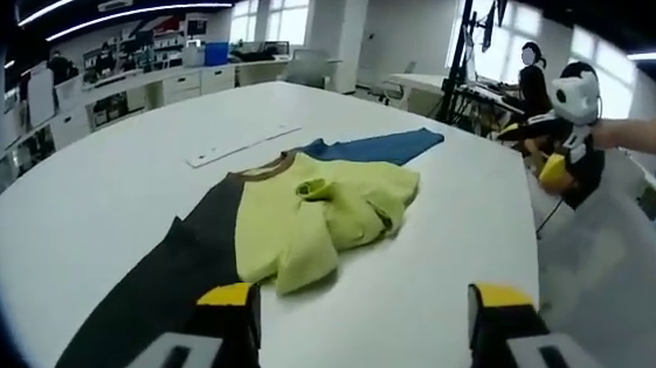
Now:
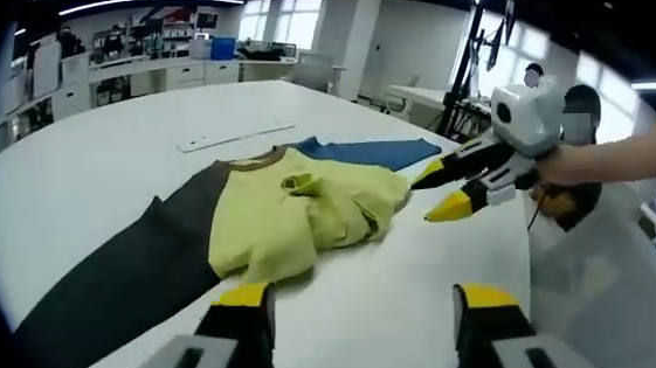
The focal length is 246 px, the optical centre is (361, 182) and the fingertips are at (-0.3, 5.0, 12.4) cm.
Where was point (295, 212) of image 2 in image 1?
[312, 217]
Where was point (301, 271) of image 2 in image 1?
[325, 274]
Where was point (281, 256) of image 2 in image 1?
[305, 261]
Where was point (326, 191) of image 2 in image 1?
[339, 193]
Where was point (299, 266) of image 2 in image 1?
[324, 269]
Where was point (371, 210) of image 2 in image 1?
[383, 208]
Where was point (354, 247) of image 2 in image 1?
[371, 244]
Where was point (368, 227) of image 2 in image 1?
[382, 224]
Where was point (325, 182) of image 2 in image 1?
[337, 185]
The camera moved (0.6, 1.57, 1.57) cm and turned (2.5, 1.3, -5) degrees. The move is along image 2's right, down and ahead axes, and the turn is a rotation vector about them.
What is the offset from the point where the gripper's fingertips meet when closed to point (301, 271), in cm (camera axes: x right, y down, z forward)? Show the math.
In image 1: (325, 274)
Lens distortion: too large to triangulate
Depth: about 21.0 cm
Right of the camera: about -5.6 cm
Down from the camera: about 8.2 cm
Offset = (right, down, depth) - fingertips = (-5.6, 8.2, 21.0) - (-0.3, 5.0, 12.4) = (-5.3, 3.2, 8.6) cm
Is that point where the fingertips would close? no
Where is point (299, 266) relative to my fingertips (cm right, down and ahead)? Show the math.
In image 1: (324, 269)
Lens distortion: too large to triangulate
Depth: about 20.8 cm
Right of the camera: about -5.6 cm
Down from the camera: about 7.6 cm
Offset = (right, down, depth) - fingertips = (-5.6, 7.6, 20.8) - (-0.3, 5.0, 12.4) = (-5.3, 2.6, 8.4) cm
Is that point where the fingertips would close? no
